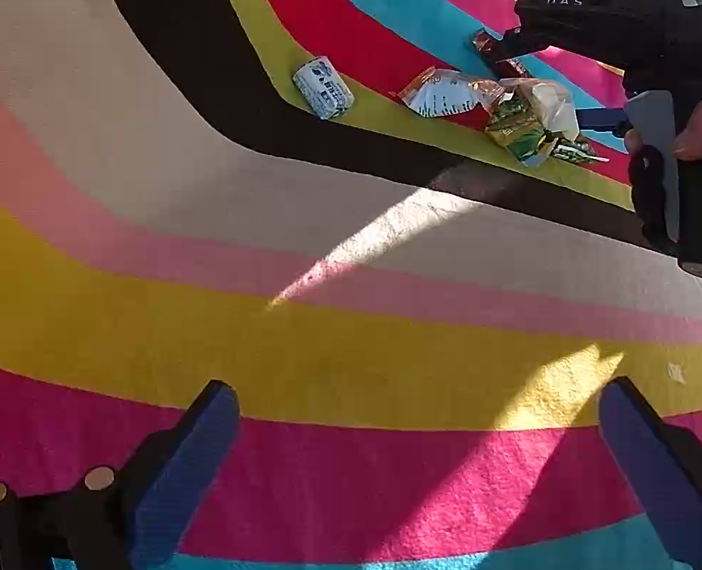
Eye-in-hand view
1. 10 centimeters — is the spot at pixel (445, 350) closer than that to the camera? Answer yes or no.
No.
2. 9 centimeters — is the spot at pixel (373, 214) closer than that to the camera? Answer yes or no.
No.
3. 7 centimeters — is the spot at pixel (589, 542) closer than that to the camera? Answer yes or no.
No.
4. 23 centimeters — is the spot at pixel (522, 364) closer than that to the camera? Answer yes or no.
Yes.
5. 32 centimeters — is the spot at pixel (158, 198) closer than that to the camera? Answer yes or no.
Yes.
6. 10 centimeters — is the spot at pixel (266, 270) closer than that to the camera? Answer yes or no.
No.
